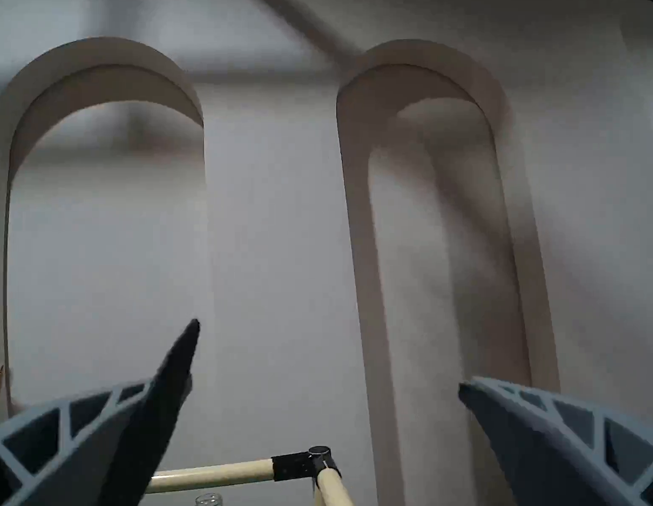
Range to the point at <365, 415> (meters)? About 1.39 metres.
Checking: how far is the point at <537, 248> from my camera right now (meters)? About 1.65 metres.
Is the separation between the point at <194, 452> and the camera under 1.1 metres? No.
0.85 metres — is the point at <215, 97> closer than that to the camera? No.
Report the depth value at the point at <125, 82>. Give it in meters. About 1.64 metres.
